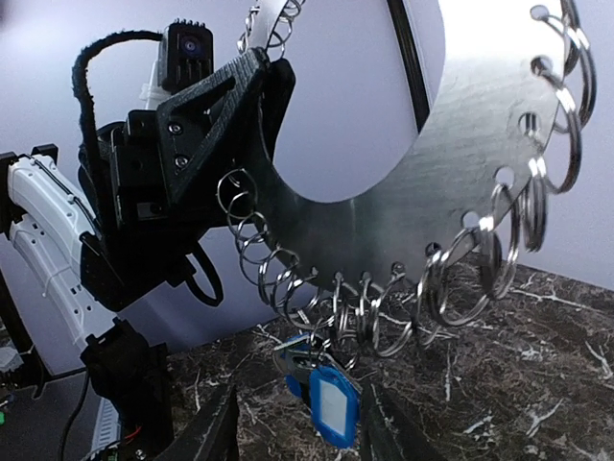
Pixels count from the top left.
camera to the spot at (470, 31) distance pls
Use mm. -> ~53 millimeters.
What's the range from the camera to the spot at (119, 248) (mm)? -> ~243 millimeters.
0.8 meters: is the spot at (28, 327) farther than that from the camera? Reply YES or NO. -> NO.
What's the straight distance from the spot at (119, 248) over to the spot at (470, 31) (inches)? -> ~10.6 inches.
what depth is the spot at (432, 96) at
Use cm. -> ~72.7 centimeters.
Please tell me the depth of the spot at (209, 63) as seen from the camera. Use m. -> ~0.199 meters.
